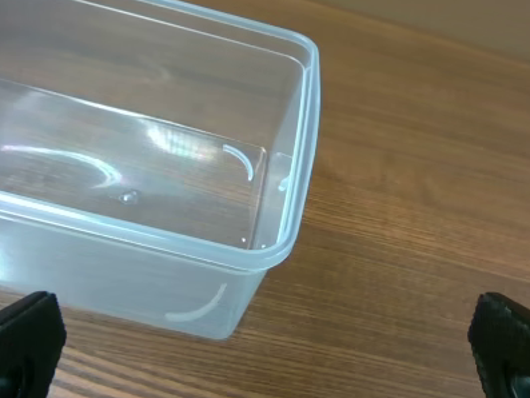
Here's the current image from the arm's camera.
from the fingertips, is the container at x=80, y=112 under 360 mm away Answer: Yep
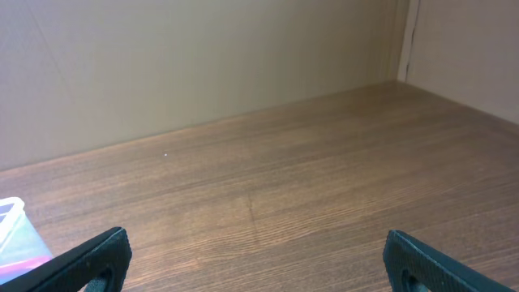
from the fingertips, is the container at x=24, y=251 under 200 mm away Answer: Nope
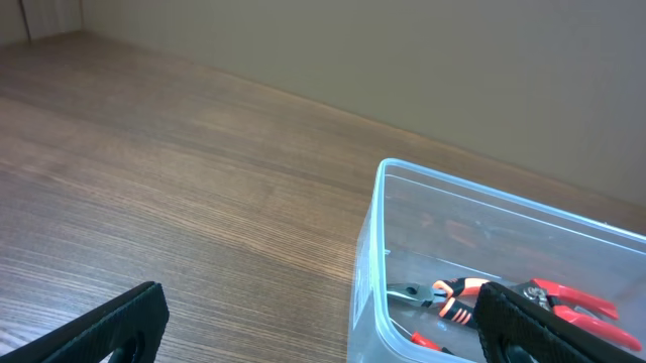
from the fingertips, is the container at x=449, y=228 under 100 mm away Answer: Nope
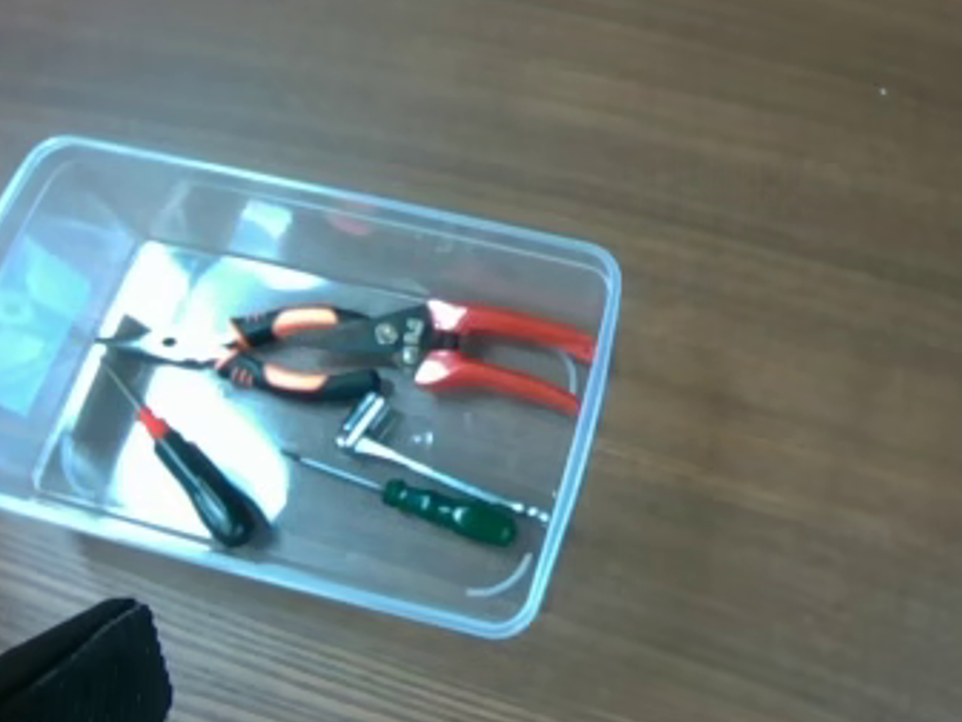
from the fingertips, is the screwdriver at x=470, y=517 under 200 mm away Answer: Nope
